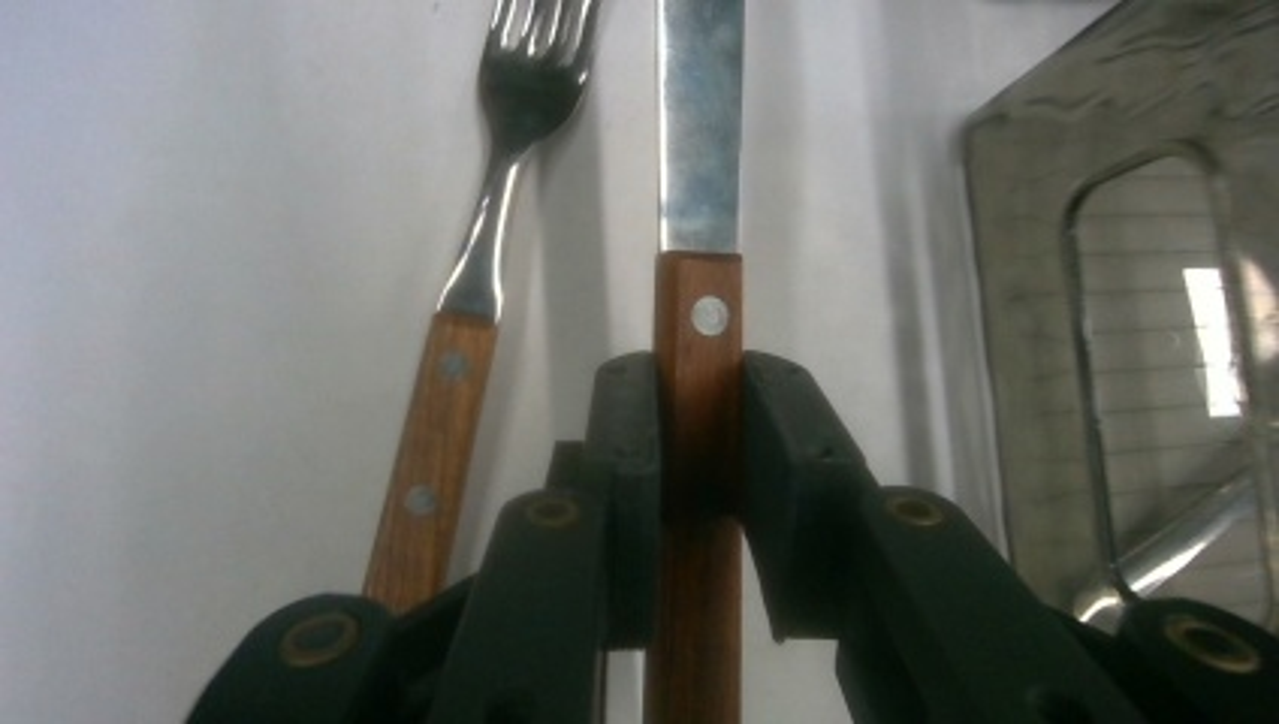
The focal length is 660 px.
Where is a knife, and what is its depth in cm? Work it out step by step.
Position in the image: (695, 656)
Edge pixels: (658, 360), (740, 362)
Span in pixels = sqrt((740 - 658)^2 + (362 - 360)^2) = 82 px
Real span ≈ 1.1 cm
Distance from the camera = focal length * real span / span in pixels = 660 * 1.1 / 82 = 8.9 cm
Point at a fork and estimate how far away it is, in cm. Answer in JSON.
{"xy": [538, 43], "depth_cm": 15.3}
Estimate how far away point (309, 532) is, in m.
0.137
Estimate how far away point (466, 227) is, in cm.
14.7
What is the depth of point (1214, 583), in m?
0.169
